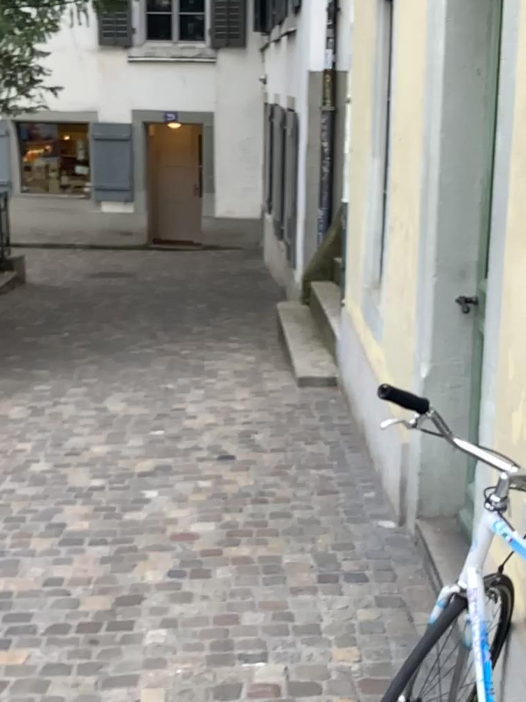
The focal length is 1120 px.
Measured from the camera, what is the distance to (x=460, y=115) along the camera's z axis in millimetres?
3874

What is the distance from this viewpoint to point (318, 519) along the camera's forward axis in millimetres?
4457

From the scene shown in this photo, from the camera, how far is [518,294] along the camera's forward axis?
2.70 m

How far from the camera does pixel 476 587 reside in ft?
7.33

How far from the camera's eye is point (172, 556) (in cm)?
414

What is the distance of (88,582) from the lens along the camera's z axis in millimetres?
3914

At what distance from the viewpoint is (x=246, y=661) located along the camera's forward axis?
325 centimetres

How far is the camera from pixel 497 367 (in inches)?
109
